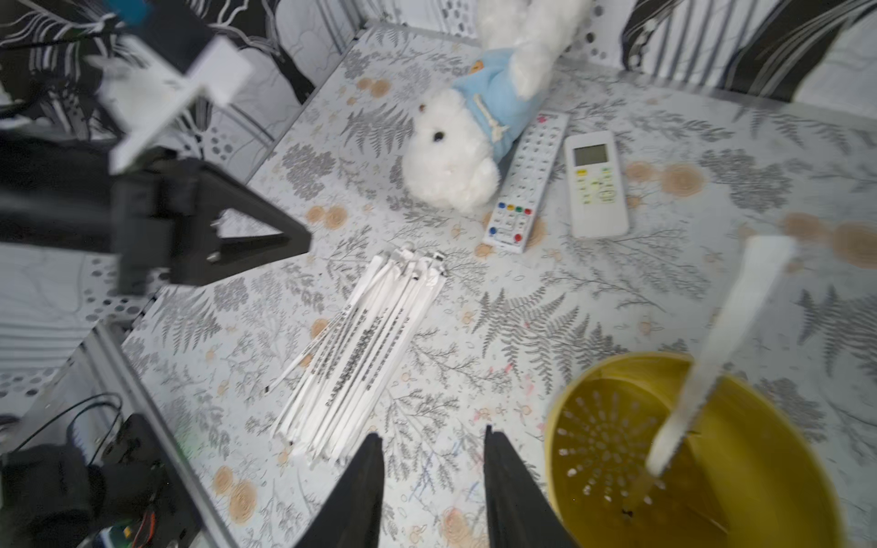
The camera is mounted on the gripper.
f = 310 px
[request] For the next grasp on the lone straw at (x=720, y=341), shift left or shift right? Return JSON.
[reply] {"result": "right"}
[request] how far do I still have to push forward to be even with the lone straw at (x=720, y=341)
[centimeters] Round it. Return JSON.
[reply] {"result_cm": 5}
